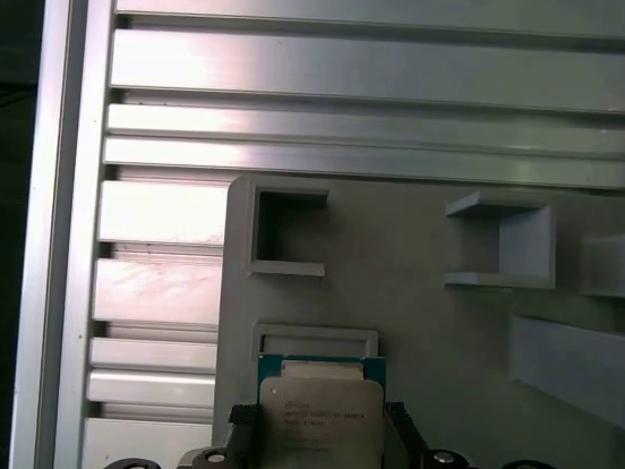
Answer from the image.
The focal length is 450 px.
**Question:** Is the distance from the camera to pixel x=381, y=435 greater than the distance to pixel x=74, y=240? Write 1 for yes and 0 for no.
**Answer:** 0

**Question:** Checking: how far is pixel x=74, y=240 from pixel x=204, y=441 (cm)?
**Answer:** 12.0 centimetres

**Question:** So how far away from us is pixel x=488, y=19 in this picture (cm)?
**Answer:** 24.1 centimetres

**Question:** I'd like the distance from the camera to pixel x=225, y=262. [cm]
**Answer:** 21.8 centimetres

